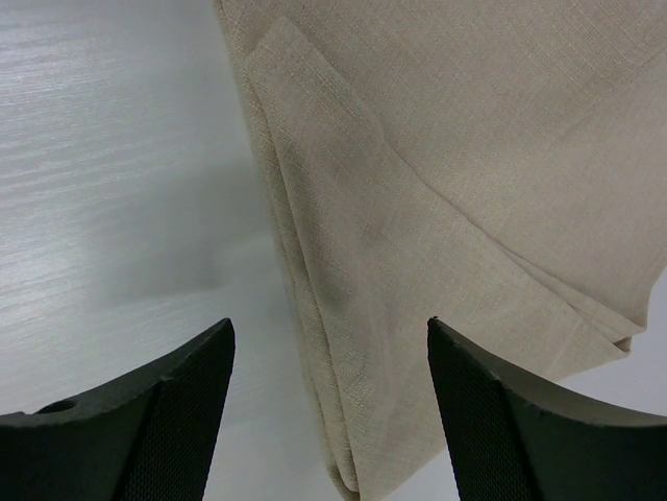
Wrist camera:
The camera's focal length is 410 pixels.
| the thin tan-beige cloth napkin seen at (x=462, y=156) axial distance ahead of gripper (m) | 0.075 |
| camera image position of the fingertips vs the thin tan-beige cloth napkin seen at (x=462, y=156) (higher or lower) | lower |
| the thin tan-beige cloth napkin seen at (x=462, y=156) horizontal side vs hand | right |
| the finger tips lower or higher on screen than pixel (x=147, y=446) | higher |
